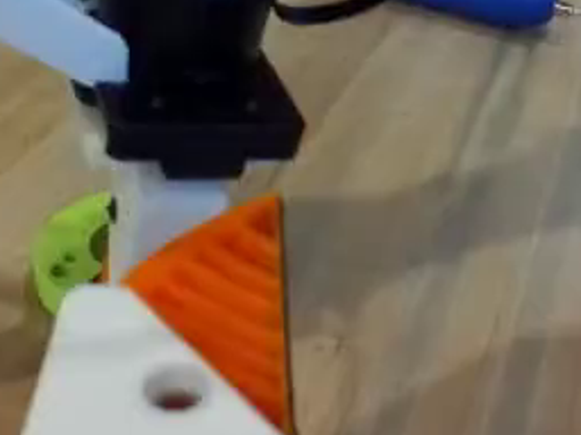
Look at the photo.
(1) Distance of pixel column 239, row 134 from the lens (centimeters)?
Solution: Around 26.0 centimeters
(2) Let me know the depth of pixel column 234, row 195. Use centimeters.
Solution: Around 45.3 centimeters
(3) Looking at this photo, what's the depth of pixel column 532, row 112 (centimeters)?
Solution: Around 54.7 centimeters
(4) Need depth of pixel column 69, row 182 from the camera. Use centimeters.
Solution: Around 45.2 centimeters
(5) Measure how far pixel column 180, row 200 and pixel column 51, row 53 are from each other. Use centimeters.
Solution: Around 6.4 centimeters
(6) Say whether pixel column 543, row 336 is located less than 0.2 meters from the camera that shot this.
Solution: No
